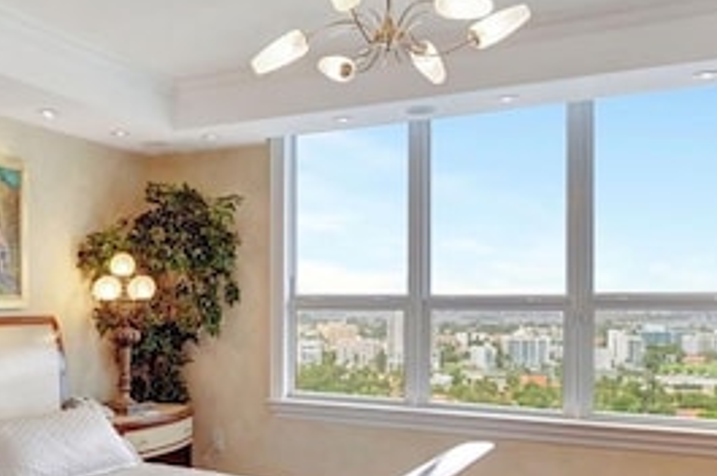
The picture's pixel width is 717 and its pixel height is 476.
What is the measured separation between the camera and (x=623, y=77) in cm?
386

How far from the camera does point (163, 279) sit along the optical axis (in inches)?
191

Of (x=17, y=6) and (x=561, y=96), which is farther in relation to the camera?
(x=561, y=96)

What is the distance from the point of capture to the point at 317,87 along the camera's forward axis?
4.21 m

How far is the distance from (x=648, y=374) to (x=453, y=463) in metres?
1.90

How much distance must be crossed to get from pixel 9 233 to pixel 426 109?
7.92 feet

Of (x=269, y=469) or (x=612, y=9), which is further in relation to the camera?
(x=269, y=469)

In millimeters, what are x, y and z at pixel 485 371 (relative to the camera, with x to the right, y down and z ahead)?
(711, 809, 4621)

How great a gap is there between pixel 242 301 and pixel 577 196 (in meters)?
2.13

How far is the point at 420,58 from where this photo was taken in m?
2.67

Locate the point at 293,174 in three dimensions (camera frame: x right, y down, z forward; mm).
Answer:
(-469, -414, 5094)

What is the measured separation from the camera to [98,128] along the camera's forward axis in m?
4.37

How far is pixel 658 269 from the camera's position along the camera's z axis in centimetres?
435

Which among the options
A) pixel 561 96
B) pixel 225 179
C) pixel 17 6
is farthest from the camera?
pixel 225 179

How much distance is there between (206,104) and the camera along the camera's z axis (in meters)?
4.48

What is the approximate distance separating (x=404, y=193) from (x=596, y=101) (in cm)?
115

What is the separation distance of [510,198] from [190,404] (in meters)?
2.48

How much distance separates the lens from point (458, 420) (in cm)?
452

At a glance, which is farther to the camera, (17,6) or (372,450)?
(372,450)

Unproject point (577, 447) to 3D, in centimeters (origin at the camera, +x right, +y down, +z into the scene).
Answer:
(115, 116, 432)

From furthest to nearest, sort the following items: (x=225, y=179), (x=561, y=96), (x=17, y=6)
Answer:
(x=225, y=179)
(x=561, y=96)
(x=17, y=6)

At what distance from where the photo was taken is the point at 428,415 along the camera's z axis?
4578 millimetres

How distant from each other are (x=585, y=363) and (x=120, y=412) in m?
2.72
